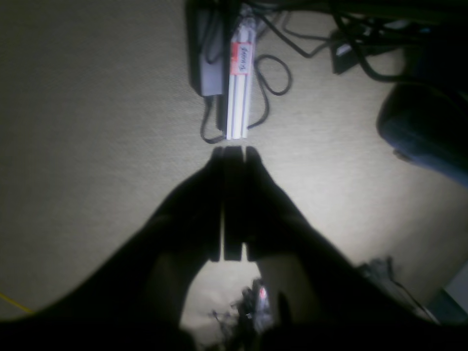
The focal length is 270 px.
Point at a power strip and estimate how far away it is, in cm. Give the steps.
Location: (238, 93)
Edges: (235, 139), (244, 18)
Apparent size = sqrt((244 - 235)**2 + (139 - 18)**2) = 121 px
Physical size ~ 30.4 cm
Distance = focal length * physical size / apparent size = 270 * 30.4 / 121 = 67.8 cm
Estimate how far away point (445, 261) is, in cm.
212.8
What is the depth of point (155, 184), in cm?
83.4
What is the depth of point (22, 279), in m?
0.864
